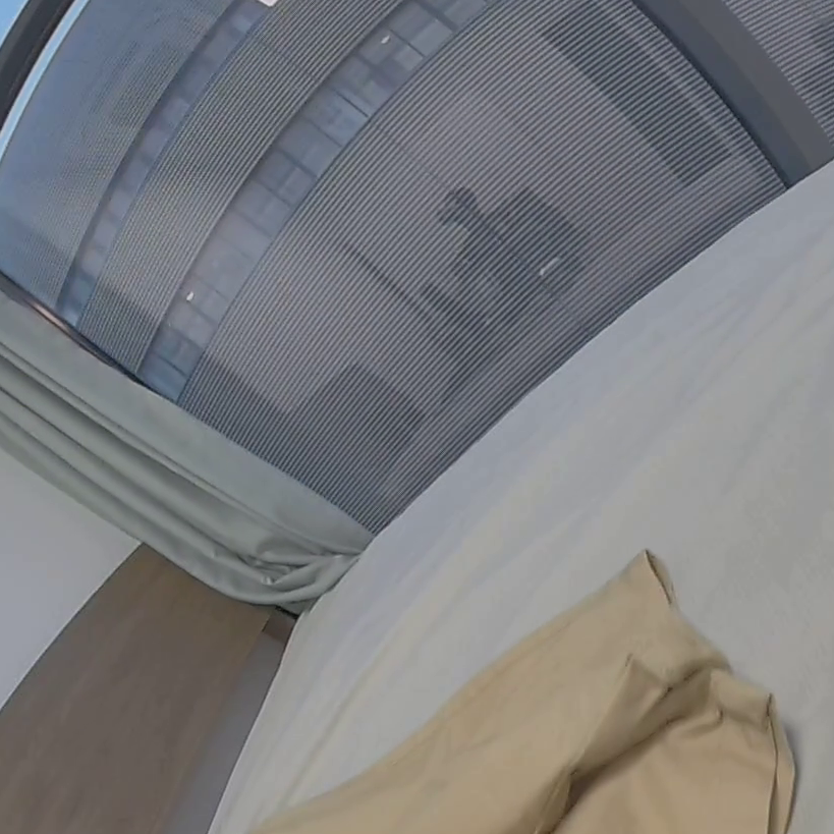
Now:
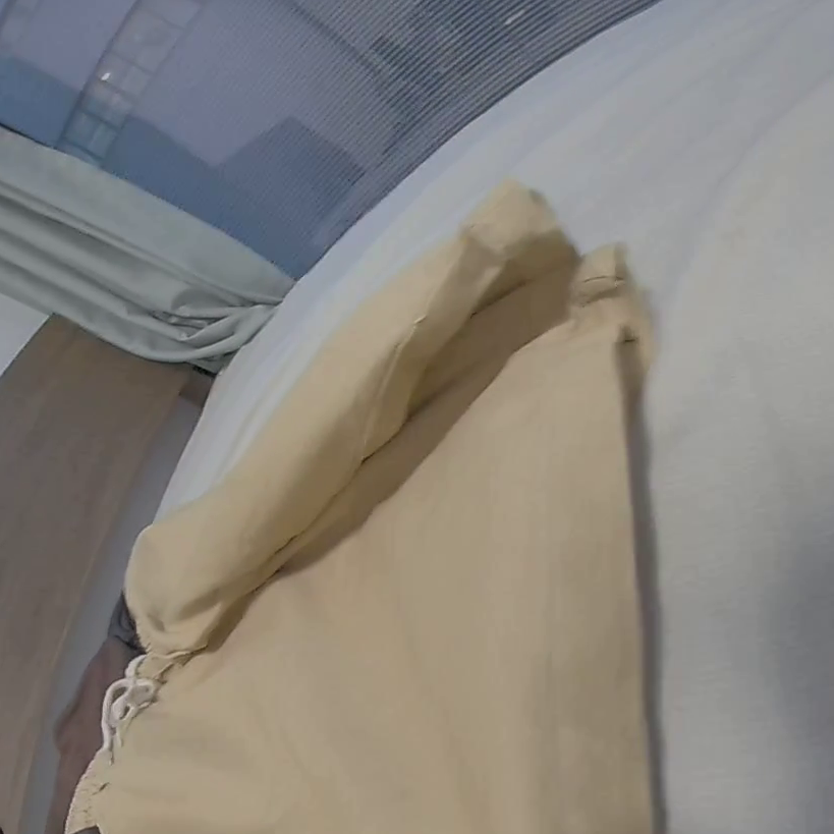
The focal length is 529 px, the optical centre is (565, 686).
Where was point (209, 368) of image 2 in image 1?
[290, 609]
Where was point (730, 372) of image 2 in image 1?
out of view
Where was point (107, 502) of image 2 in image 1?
[190, 737]
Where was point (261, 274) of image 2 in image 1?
[340, 526]
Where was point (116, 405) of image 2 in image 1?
[202, 641]
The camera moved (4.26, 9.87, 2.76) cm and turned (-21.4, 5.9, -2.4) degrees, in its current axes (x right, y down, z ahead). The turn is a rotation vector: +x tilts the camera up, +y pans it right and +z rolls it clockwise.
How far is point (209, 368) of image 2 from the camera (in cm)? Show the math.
Match in image 1: (290, 609)
Lens distortion: too large to triangulate
Depth by eye ≈ 101.9 cm
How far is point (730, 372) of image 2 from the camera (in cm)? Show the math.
Match in image 1: out of view, so can't triangulate
Depth by eye ≈ 12.5 cm
